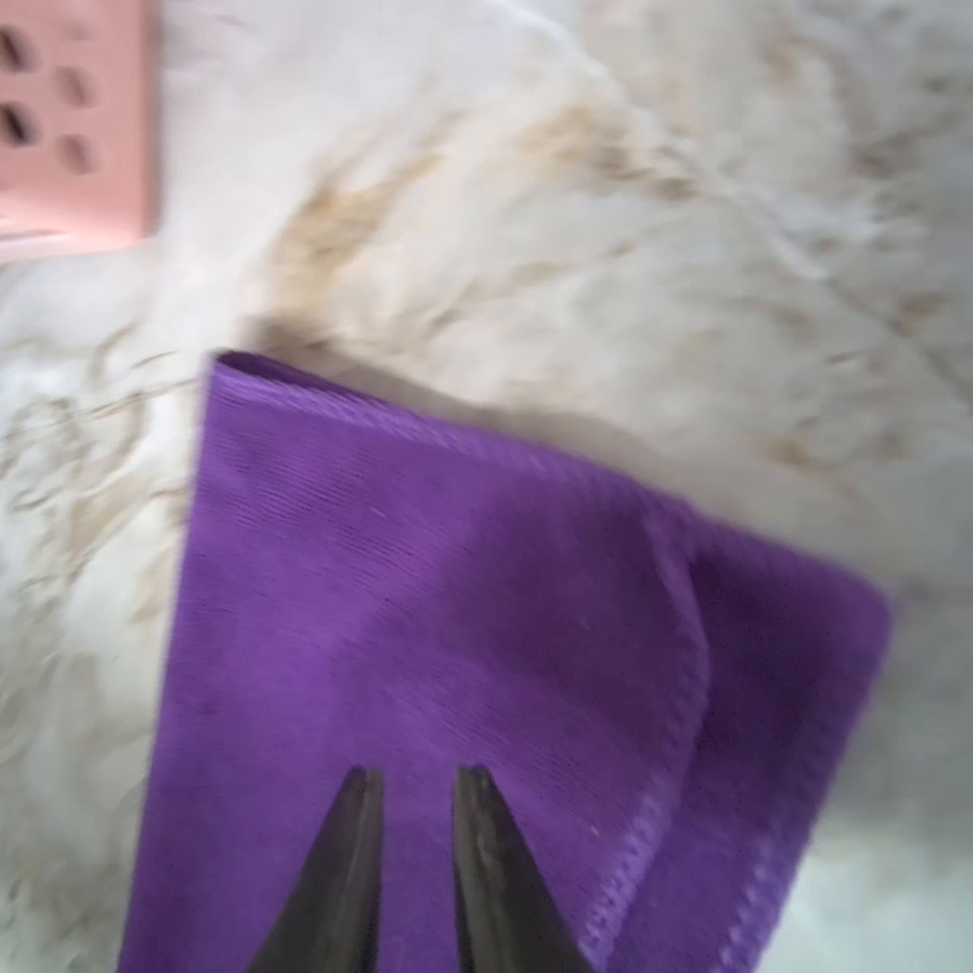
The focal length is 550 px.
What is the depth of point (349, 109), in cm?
12.8
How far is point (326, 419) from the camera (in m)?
0.14
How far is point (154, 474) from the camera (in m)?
0.17
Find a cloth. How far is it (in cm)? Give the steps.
Location: (443, 599)
Opposite edges: (168, 661), (834, 766)
Apparent size = sqrt((834 - 168)**2 + (766 - 661)**2) = 674 px
Actual size ~ 16.4 cm
Distance = focal length * actual size / apparent size = 550 * 16.4 / 674 = 13.4 cm
